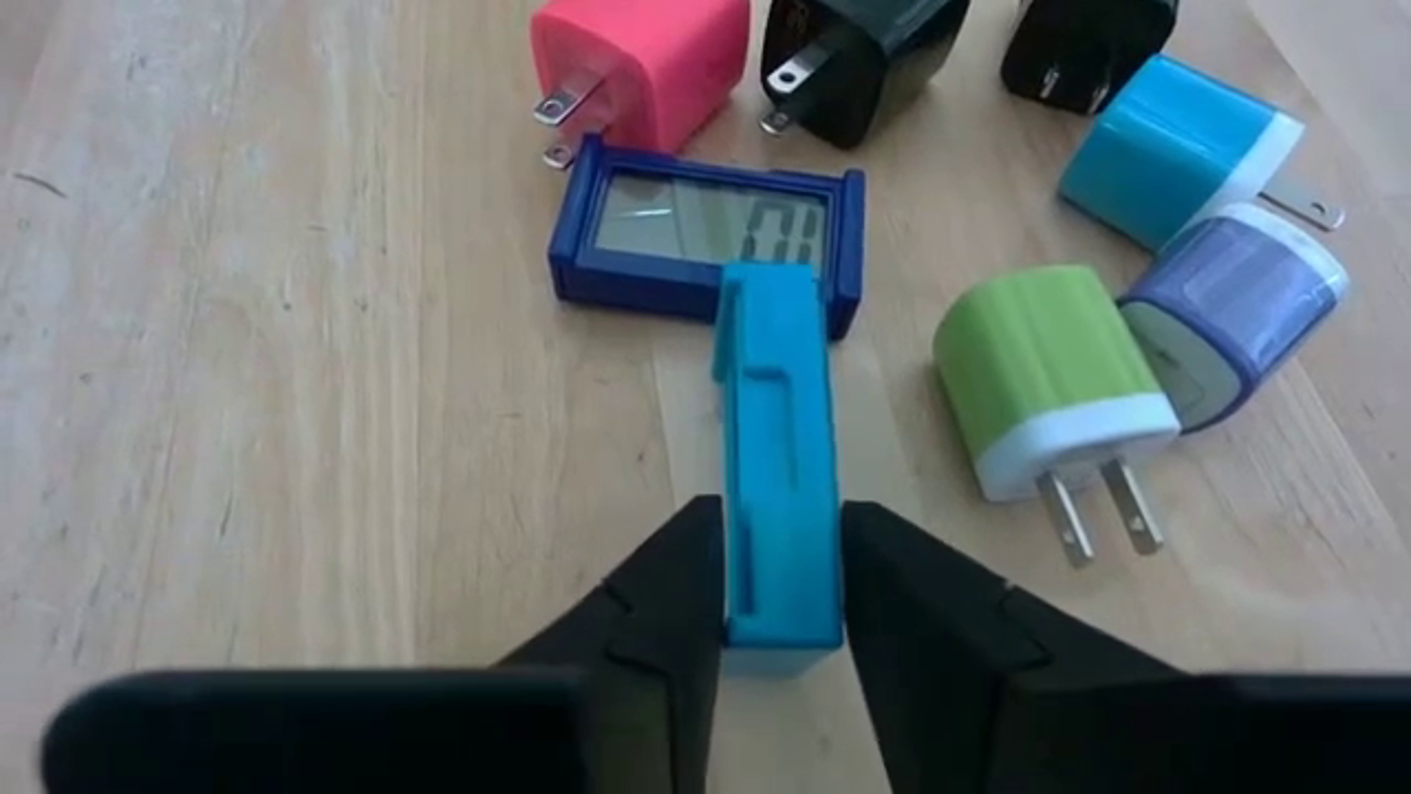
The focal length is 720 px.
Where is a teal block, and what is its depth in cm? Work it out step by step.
Position in the image: (777, 420)
Opposite edges: (723, 468), (833, 464)
Apparent size = sqrt((833 - 723)^2 + (468 - 464)^2) = 110 px
True size ≈ 1.6 cm
Distance = focal length * true size / apparent size = 720 * 1.6 / 110 = 10.5 cm
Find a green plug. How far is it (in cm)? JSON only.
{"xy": [1048, 387], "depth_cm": 11.7}
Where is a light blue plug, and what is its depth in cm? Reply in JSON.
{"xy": [1167, 144], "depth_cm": 14.6}
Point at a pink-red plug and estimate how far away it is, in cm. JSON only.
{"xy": [640, 62], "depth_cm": 14.1}
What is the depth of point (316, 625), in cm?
12.3
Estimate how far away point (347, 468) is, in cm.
13.5
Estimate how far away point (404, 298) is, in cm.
15.2
